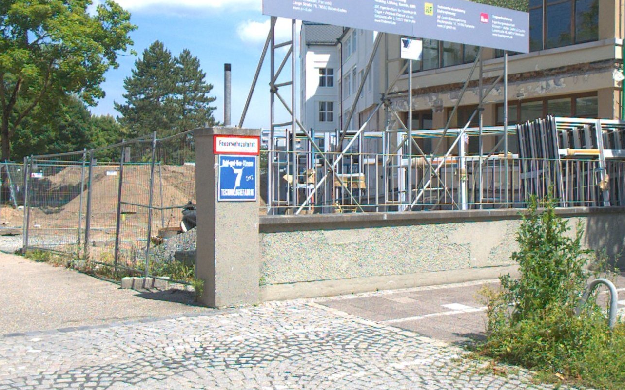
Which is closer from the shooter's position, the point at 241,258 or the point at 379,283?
the point at 241,258

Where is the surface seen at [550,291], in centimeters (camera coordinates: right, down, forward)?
(219, 85, 724)

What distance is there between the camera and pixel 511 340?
23.0 ft

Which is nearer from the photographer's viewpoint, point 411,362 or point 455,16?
point 411,362

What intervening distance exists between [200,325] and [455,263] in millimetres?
4408

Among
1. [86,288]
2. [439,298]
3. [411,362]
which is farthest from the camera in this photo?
[86,288]

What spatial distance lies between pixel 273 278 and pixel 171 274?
8.17 feet

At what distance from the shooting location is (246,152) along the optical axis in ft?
29.6

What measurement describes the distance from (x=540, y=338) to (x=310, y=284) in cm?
352

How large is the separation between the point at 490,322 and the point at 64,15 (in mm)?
29330

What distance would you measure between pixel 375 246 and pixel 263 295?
5.83 feet

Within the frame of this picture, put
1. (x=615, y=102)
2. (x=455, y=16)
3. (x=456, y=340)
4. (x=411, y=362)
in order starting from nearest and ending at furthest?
1. (x=411, y=362)
2. (x=456, y=340)
3. (x=455, y=16)
4. (x=615, y=102)

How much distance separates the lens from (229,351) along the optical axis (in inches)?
273

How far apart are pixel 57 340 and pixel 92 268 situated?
5.67m

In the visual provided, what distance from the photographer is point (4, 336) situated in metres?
7.45

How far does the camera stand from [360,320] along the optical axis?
8.53m

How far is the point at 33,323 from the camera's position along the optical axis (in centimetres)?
805

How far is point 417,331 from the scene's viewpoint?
7.93 metres

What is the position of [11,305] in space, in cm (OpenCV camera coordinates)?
(-354, 124, 931)

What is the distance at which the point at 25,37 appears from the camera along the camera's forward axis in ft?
105

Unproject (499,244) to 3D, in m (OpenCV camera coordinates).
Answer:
(2.75, 0.70, 11.53)

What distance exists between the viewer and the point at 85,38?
32.0 meters

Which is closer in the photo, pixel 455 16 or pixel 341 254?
pixel 341 254
